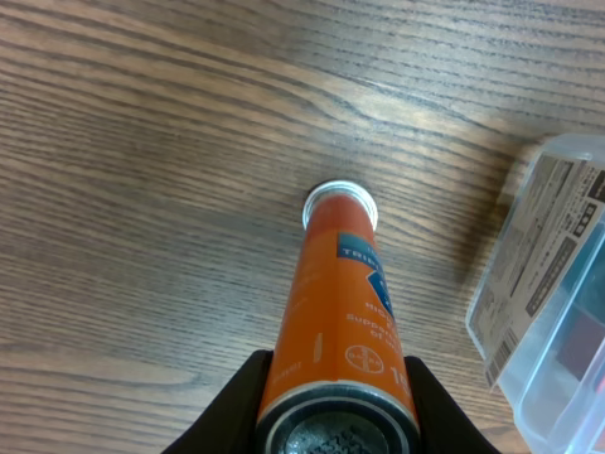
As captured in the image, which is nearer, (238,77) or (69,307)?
(238,77)

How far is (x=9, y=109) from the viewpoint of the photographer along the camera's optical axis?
180mm

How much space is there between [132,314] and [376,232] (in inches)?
5.01

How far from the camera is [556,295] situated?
0.136m

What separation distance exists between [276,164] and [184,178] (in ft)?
0.137

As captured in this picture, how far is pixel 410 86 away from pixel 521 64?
0.164 feet

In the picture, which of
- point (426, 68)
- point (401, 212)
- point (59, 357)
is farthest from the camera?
point (59, 357)

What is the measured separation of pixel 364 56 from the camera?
0.562 feet

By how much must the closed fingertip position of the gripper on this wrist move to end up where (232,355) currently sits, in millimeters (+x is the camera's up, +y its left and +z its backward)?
(-33, 43, -123)

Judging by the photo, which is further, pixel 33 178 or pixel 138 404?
pixel 138 404

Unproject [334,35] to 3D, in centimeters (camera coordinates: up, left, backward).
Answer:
(7.9, -1.4, -16.9)

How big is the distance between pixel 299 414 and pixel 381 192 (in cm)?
13.7

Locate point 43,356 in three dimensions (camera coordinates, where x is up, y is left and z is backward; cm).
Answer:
(-6.6, 13.2, -21.8)

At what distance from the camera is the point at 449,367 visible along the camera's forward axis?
0.220m

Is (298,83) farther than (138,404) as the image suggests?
No

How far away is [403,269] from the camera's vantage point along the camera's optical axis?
20.2 centimetres

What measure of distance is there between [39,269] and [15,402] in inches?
3.22

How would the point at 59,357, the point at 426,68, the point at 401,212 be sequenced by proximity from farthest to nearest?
1. the point at 59,357
2. the point at 401,212
3. the point at 426,68

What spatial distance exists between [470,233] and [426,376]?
0.135 m

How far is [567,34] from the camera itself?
0.548 ft

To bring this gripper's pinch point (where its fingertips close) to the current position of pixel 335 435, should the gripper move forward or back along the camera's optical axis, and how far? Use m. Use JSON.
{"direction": "back", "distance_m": 0.028}

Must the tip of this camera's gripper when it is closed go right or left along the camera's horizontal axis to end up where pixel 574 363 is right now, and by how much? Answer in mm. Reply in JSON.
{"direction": "right", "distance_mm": 80}

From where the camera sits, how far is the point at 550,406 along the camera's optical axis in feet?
0.423

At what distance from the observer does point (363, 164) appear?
18.6 cm

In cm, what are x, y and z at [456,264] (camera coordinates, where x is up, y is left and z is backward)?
(-1.9, -7.8, -20.1)

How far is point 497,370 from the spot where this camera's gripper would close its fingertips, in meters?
0.099

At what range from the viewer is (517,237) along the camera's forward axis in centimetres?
17.1
